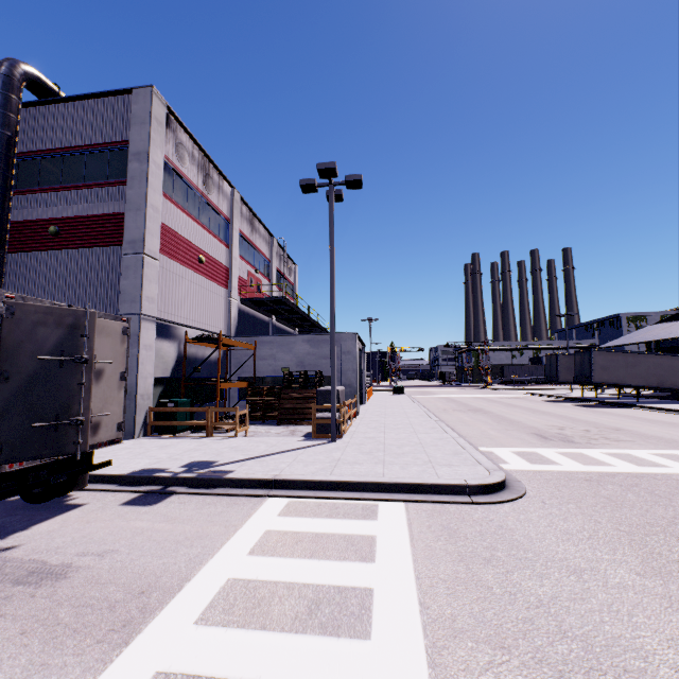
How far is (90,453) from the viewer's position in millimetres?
6977

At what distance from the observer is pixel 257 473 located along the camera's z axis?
823 cm

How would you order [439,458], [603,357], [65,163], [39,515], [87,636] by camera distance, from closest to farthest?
[87,636] < [39,515] < [439,458] < [65,163] < [603,357]

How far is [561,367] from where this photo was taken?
1271 inches

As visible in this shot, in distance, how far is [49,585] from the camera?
4305 mm

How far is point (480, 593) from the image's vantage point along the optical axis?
4.04 m

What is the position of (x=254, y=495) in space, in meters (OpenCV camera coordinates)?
(-1.86, 3.40, 7.38)

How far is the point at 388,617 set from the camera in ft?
12.0

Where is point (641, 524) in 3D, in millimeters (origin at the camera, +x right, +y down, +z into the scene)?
(5175, 3174, 5820)

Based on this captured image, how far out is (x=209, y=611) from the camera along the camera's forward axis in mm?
3783

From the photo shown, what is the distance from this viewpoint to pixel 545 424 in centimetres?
1734

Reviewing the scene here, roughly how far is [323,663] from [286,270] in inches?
1348

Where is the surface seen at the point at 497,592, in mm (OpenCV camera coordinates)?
(1882, 3022, 4055)

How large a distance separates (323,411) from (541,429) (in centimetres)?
1046

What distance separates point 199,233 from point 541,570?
64.3ft

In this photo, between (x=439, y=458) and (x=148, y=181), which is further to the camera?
(x=148, y=181)

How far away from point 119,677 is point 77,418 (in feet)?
14.1

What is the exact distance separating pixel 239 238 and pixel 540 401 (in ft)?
99.2

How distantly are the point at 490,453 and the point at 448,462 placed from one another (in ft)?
9.73

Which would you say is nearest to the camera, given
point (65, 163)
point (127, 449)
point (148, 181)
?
point (127, 449)

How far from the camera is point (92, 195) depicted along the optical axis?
48.4 feet

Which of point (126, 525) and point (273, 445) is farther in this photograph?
point (273, 445)

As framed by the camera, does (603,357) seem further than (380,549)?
Yes
